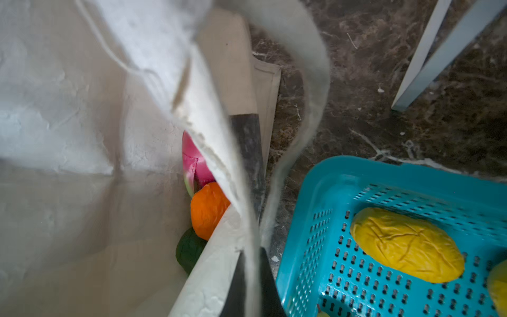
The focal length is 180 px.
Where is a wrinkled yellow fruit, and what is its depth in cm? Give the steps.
Position in the image: (405, 242)
Endpoints: (399, 270), (418, 219)
Size in pixels = sqrt((418 - 399)^2 + (270 - 219)^2) = 54 px
Actual size: about 4.7 cm
Distance = focal length * actual size / size in pixels = 180 * 4.7 / 54 = 15.7 cm
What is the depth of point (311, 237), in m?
0.163
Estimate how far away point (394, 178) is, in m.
0.125
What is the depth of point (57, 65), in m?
0.159
